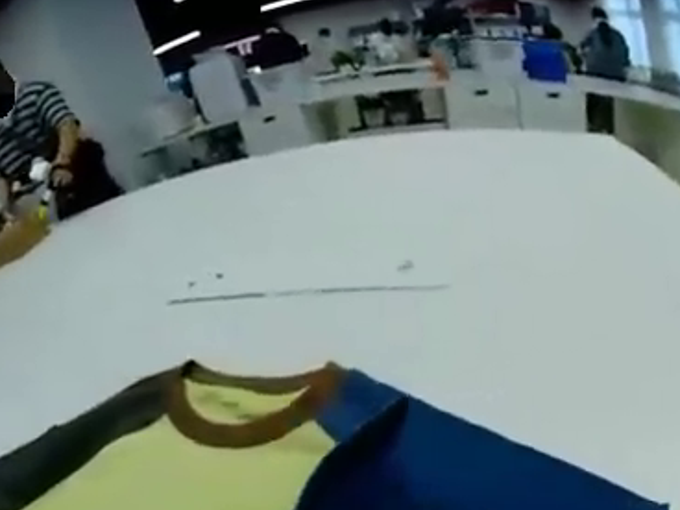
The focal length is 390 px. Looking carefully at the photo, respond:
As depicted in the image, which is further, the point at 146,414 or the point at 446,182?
the point at 446,182

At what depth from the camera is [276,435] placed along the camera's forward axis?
0.702 ft

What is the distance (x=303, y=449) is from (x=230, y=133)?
262.5 centimetres

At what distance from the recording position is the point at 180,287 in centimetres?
42.1

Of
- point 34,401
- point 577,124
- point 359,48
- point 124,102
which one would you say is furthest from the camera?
point 359,48

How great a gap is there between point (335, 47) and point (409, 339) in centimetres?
526.2

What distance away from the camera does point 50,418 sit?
0.872ft

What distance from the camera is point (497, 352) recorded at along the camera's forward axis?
0.247 m

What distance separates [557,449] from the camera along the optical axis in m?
0.174

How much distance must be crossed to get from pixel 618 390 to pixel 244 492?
0.238 meters

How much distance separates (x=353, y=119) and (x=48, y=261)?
13.461 feet

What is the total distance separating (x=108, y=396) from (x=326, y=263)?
0.244 meters

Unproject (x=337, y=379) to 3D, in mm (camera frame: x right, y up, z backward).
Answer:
(-1, -80, -244)

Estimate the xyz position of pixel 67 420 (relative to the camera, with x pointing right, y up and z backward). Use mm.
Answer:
(-238, -133, -260)

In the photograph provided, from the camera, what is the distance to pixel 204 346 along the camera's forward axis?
316 millimetres

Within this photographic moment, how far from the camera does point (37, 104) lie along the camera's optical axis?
1.102 metres

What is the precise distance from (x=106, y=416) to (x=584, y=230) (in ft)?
1.618

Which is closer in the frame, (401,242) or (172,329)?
(172,329)

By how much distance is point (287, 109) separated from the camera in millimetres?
2153

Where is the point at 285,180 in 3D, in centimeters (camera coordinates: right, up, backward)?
(-9.2, 13.6, -69.0)

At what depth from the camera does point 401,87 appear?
6.841 feet

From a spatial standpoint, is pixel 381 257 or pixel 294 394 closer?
pixel 294 394

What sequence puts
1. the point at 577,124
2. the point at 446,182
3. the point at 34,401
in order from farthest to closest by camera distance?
the point at 577,124 → the point at 446,182 → the point at 34,401
